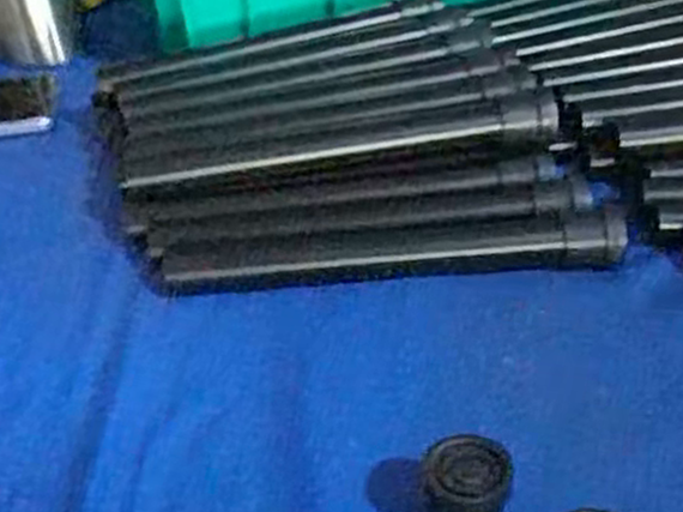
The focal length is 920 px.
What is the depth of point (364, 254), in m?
0.494
